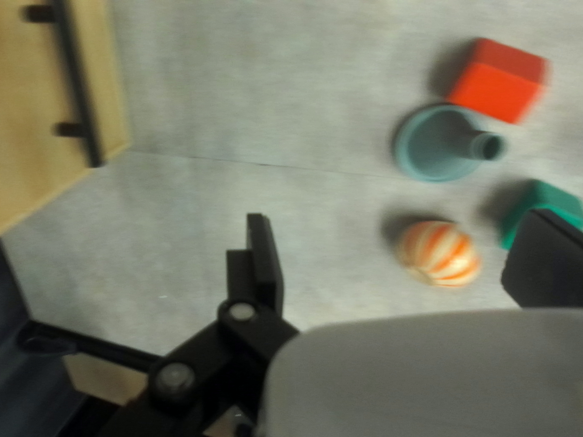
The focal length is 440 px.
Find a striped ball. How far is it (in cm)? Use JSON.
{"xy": [441, 254], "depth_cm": 29.2}
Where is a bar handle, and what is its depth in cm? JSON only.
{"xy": [76, 81], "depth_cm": 28.6}
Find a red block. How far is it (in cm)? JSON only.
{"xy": [500, 81], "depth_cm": 24.0}
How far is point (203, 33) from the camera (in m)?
0.325
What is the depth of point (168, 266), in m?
0.474
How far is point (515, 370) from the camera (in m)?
0.071
